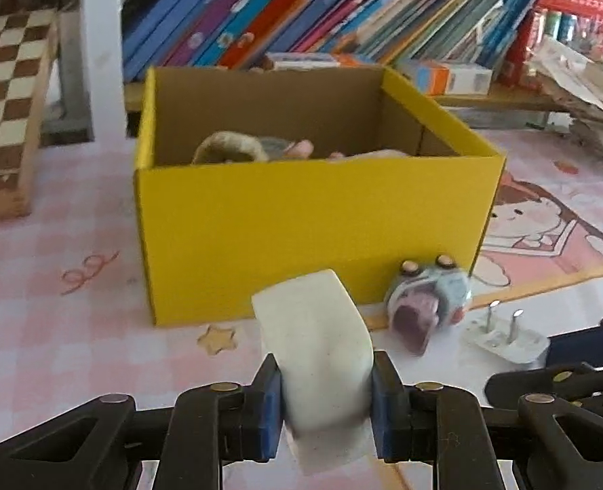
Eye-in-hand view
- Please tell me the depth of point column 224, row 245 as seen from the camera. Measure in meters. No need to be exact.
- 0.31 m
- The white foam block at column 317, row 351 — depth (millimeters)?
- 137 mm
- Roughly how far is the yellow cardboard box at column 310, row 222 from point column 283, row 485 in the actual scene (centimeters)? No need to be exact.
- 16 cm
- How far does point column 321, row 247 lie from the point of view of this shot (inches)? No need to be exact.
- 13 in
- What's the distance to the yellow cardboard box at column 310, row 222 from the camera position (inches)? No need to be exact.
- 12 in
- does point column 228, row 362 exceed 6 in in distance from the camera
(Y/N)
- Y
